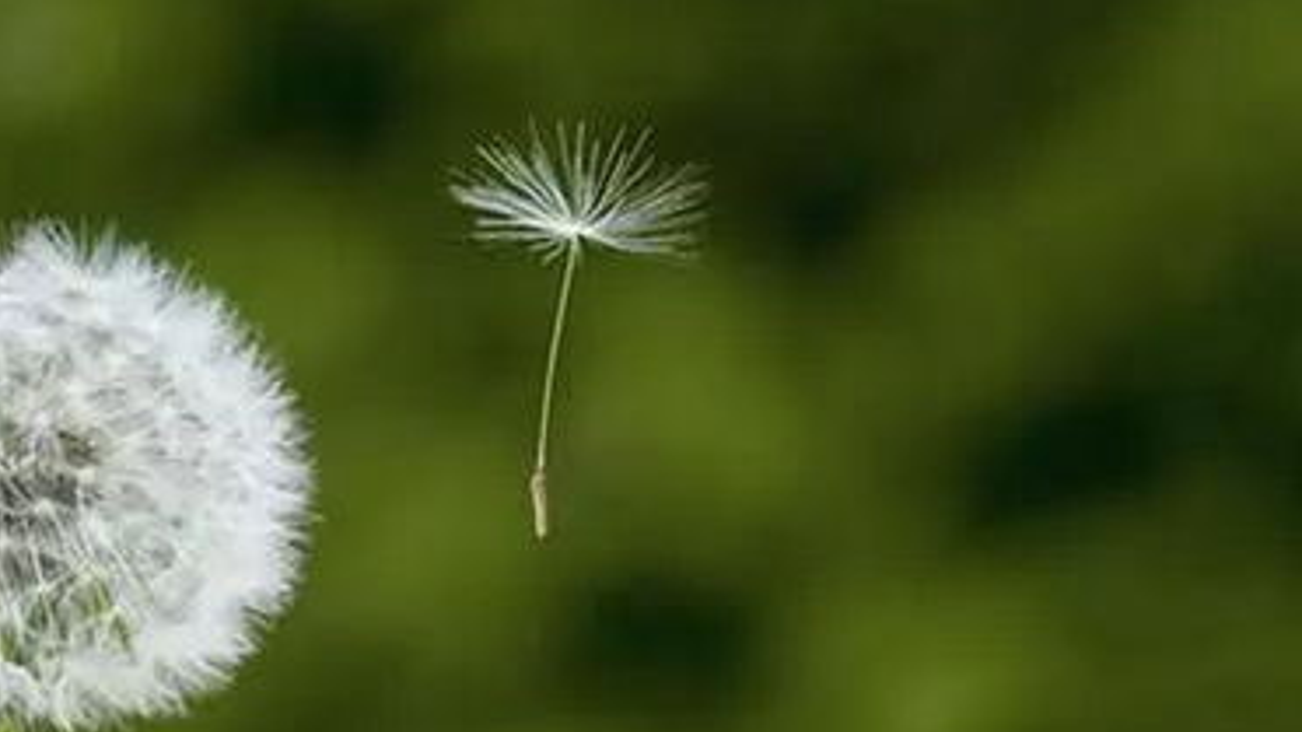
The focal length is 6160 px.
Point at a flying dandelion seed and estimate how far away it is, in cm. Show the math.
Location: (579, 222)
Opposite edges: (537, 534), (596, 141)
Apparent span = √((596 − 537)² + (534 − 141)²) = 397 px
Real span ≈ 2.5 cm
Depth = focal length × real span ÷ apparent span = 6160 × 2.5 ÷ 397 = 38.8 cm
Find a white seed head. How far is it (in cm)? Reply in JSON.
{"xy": [5, 492], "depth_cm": 34.3}
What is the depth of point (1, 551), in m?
0.339
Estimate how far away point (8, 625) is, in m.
0.335
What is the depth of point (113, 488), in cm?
34.6
